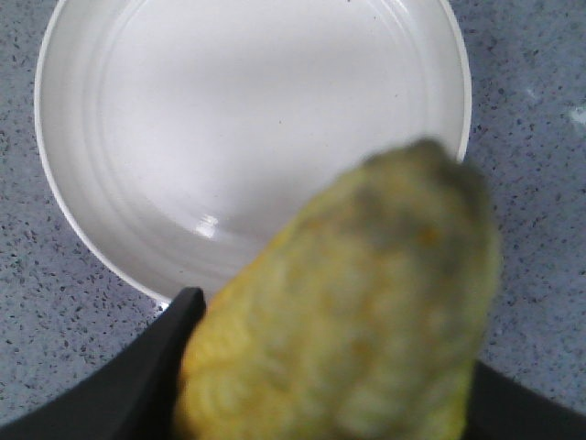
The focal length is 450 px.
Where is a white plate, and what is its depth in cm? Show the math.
Location: (229, 120)
Opposite edges: (38, 151), (465, 151)
Apparent size = 465 - 38 = 427 px
True size ≈ 19.0 cm
Depth = focal length · true size / apparent size = 450 · 19.0 / 427 = 20.0 cm
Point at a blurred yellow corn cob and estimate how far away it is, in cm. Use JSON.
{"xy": [348, 312], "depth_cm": 7.3}
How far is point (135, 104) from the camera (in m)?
0.222
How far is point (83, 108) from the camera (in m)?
0.216
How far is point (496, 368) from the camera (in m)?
0.225
